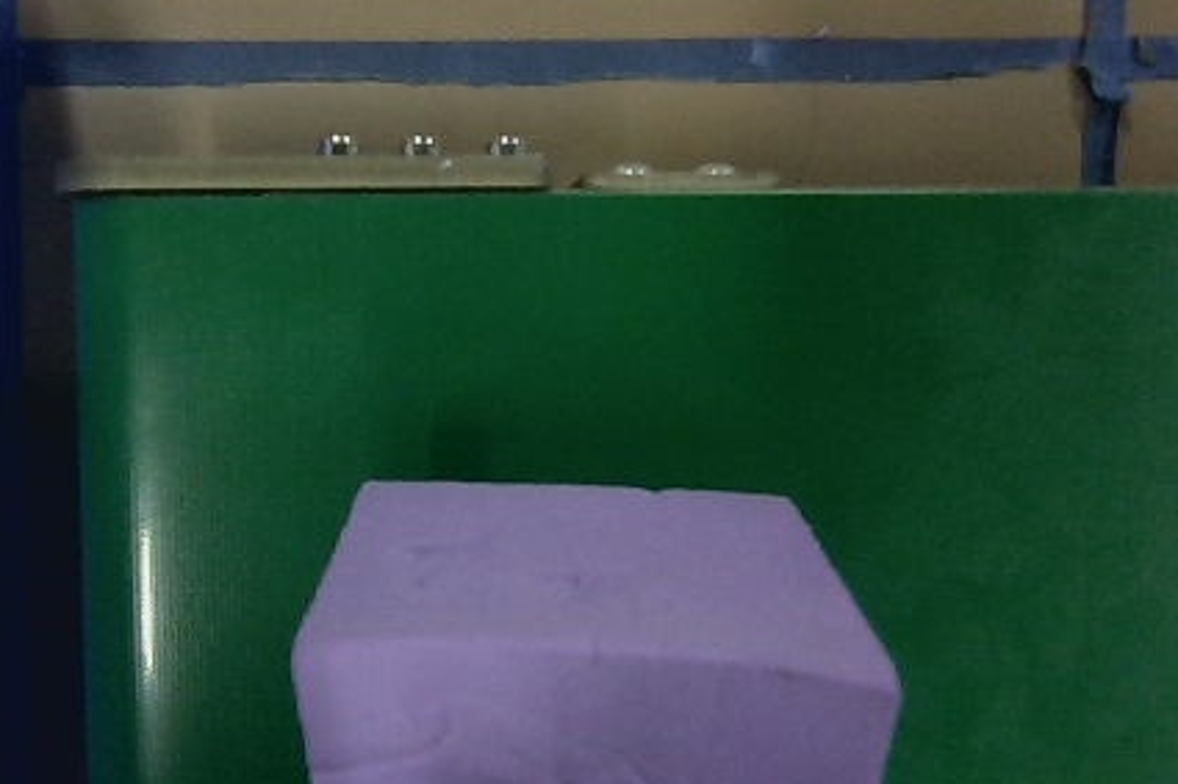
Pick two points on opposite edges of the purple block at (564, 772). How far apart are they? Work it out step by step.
True size ≈ 5.7 cm
Opposite edges: (311, 772), (880, 772)
Size in the image = 880 - 311 = 569 px
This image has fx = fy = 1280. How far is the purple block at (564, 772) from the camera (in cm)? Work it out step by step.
Depth = focal length × true size / size in the image = 1280 × 5.7 / 569 = 12.8 cm
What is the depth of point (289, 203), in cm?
20.9
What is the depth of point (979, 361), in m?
0.214
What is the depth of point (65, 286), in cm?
27.4
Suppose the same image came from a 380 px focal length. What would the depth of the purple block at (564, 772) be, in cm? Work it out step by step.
Depth = focal length × true size / size in the image = 380 × 5.7 / 569 = 3.8 cm
